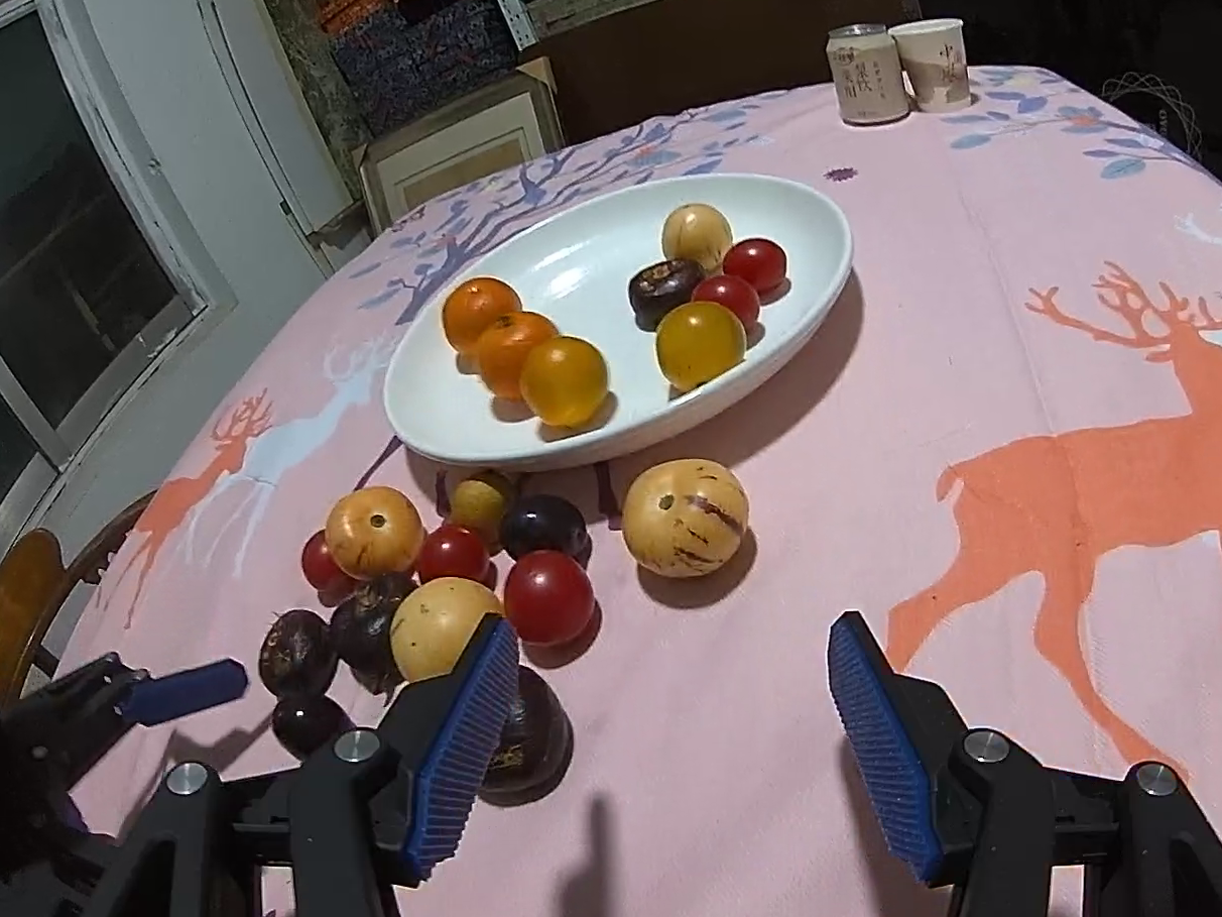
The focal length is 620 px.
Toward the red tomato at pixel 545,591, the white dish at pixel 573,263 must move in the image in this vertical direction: down.
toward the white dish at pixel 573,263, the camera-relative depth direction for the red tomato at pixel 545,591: farther
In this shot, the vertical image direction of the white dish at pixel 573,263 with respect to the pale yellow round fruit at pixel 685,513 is up.
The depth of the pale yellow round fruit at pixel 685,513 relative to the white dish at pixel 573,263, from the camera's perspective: closer.
